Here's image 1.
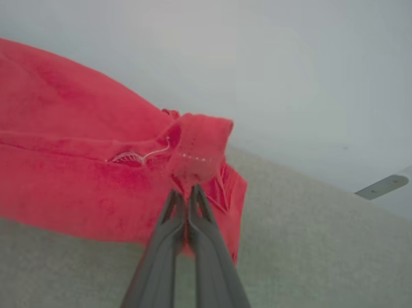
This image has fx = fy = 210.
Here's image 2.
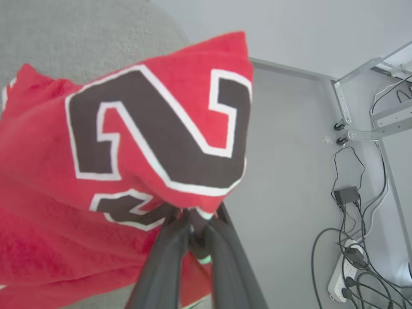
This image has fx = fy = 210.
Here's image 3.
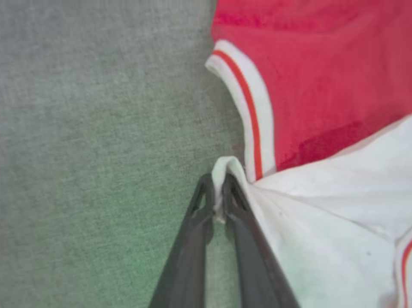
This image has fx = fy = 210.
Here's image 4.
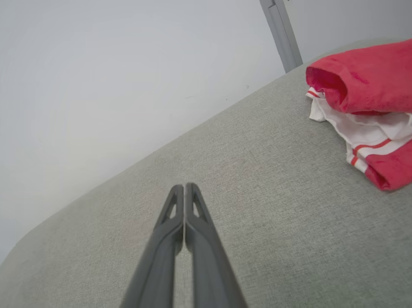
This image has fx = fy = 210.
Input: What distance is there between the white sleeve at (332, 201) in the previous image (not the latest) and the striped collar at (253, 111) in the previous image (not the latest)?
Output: roughly 5.8 cm
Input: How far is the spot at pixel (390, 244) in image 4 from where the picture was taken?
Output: roughly 15.9 cm
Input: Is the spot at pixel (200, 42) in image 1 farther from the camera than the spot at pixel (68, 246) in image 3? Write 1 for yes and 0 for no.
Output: 1
